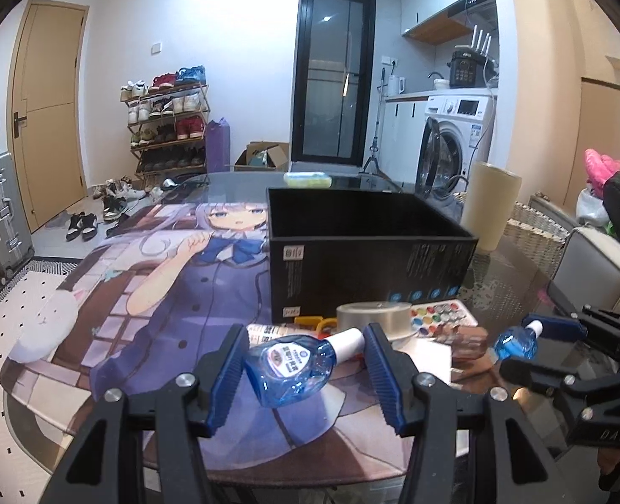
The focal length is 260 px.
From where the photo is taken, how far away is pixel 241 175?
0.603 meters

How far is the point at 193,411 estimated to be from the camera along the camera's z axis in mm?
63

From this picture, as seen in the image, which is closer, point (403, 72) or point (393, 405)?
point (393, 405)

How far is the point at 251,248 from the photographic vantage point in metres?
0.298

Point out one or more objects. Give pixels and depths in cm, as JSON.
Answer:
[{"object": "greenish case", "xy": [307, 178], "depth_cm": 45.7}, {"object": "black box", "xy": [372, 251], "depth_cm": 17.7}]

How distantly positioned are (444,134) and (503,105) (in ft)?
1.381

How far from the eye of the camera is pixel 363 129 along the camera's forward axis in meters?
2.496

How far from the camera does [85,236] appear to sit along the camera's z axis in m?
1.150

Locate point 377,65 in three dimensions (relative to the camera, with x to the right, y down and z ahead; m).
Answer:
(0.701, -1.940, 2.121)

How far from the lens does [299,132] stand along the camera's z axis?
2.506m

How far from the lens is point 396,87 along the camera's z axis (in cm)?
214.6

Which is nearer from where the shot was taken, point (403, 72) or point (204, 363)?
point (204, 363)

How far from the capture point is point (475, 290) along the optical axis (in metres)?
0.255

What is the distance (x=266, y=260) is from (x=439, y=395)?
0.232 metres

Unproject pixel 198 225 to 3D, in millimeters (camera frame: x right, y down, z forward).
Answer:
(-159, -38, 345)

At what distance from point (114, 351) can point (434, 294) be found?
0.274 meters

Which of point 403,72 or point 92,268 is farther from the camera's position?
point 403,72

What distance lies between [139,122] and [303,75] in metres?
1.631
